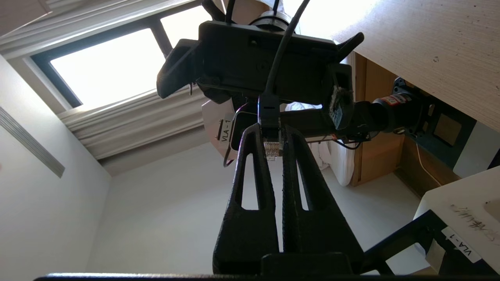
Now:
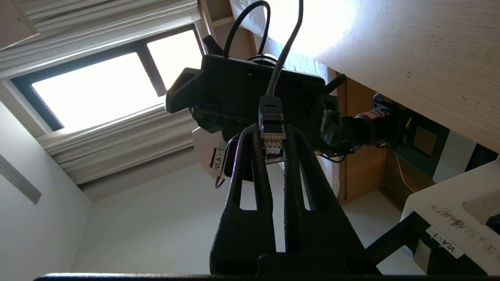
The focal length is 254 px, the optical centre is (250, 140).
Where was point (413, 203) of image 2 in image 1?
[430, 201]
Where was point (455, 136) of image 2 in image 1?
[483, 128]
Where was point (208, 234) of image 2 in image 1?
[222, 211]
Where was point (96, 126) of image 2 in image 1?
[114, 103]
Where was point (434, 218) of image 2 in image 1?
[452, 219]
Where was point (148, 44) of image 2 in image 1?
[162, 19]
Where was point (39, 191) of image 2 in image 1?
[63, 165]
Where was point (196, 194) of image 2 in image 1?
[210, 171]
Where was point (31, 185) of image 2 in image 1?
[55, 159]
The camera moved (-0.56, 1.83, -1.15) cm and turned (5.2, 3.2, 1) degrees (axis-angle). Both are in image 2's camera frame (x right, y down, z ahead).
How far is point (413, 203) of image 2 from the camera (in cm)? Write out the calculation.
Match in image 1: (430, 201)
Lens distortion: small
Without the rotation = (430, 201) rotated by (-5.2, -3.2, -1) degrees = (415, 220)
Parallax in y = 220 - 203 = 17 px
Pixels from centre = 220 - 140 = 80 px
Depth = (focal length * move down - pixels from centre * move ahead) / parallax = (254 * 1.83 - 80 * (-1.15)) / 17 = (464.82 - (-92)) / 17 = 556.82 / 17 = 32.8 cm
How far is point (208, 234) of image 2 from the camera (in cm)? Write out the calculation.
Match in image 1: (222, 211)
Lens distortion: small
Without the rotation = (222, 211) rotated by (-5.2, -3.2, -1) degrees = (208, 238)
Parallax in y = 238 - 234 = 4 px, too small to triangulate
Depth by eye: about 196.6 cm
